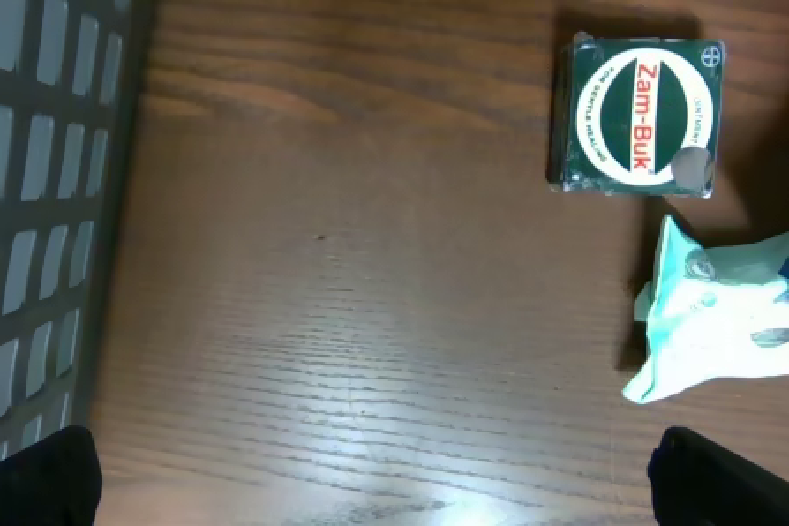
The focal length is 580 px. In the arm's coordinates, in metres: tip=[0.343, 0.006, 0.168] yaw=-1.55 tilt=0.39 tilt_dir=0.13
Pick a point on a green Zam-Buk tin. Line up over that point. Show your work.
Green Zam-Buk tin: at (638, 99)
Spot straight below the gripper: (383, 304)
Gap right in the picture: about 0.103 m
Gap up in the picture: about 0.090 m
Picture right, in the arm's axes = (cos(yaw), sin(yaw)) = (cos(-1.55), sin(-1.55)) = (0.021, -1.000)
Picture up, in the arm's axes = (-sin(yaw), cos(yaw)) = (1.000, 0.021)
Move = gap right * picture right + gap up * picture up = 0.103 * (0.021, -1.000) + 0.090 * (1.000, 0.021) = (0.092, -0.101) m
Target = tip + move = (0.343, 0.006) + (0.092, -0.101) = (0.435, -0.095) m
Length of the move = sqrt(0.092^2 + (-0.101)^2) = 0.137 m
Lined up before the move (within 0.02 m)? 0.137 >= 0.02, so no
